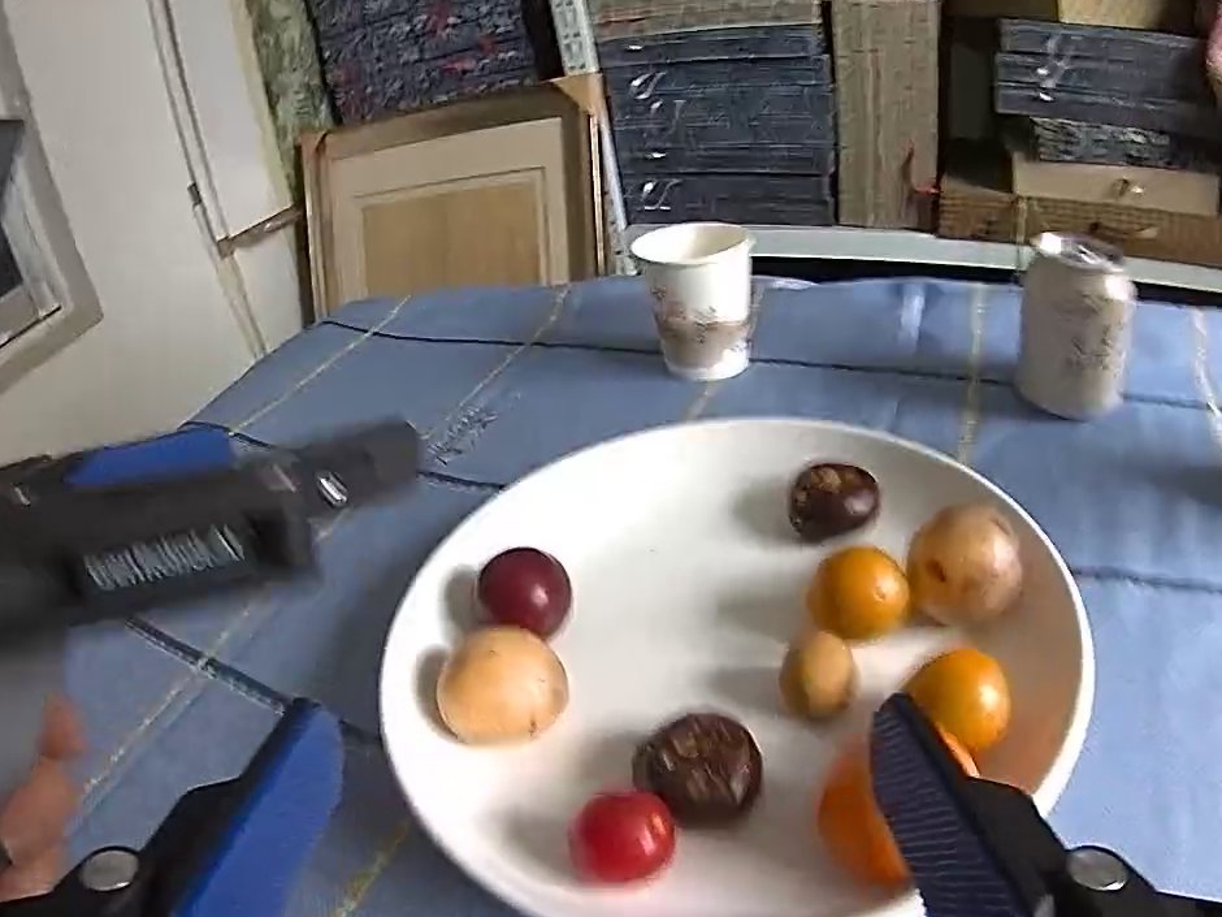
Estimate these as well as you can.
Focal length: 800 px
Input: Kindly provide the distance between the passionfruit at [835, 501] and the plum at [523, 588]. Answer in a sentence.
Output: It comes to 5.4 inches.
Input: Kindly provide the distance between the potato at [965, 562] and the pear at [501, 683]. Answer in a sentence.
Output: It comes to 6.7 inches.
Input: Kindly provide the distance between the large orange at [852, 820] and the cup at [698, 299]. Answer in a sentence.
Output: It comes to 13.0 inches.
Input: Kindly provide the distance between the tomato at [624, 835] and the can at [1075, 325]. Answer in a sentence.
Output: It comes to 13.3 inches.
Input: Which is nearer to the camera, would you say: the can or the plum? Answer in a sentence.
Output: The plum is closest.
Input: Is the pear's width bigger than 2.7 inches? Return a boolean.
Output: false
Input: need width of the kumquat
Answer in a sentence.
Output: I'd estimate 1.4 inches.
